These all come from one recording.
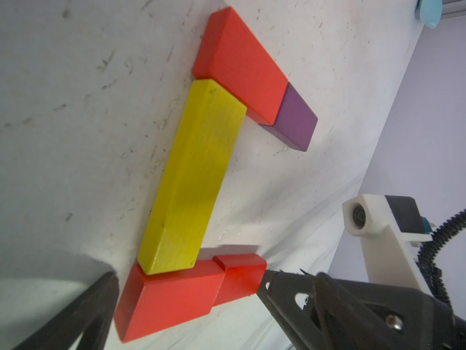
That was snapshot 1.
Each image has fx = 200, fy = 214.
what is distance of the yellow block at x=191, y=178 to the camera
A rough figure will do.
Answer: 9 centimetres
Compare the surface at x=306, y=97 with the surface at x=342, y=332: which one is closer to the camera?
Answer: the surface at x=342, y=332
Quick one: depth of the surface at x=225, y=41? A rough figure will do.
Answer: 8 centimetres
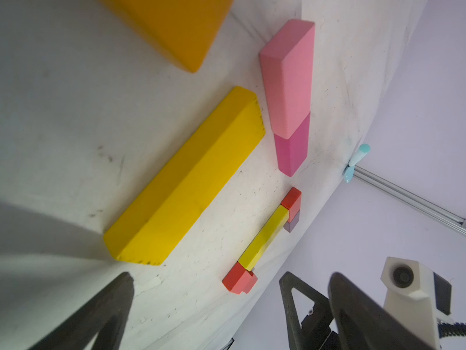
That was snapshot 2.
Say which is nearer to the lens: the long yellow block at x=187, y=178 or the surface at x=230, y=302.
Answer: the long yellow block at x=187, y=178
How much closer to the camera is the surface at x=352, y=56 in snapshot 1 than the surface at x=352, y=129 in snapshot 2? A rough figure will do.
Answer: 17 centimetres
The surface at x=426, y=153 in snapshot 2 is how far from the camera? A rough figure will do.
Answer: 55 centimetres
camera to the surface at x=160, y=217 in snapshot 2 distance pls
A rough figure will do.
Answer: 8 centimetres
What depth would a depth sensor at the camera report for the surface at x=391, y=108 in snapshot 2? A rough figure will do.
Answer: 52 centimetres
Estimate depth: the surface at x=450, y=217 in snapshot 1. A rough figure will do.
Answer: 41 centimetres
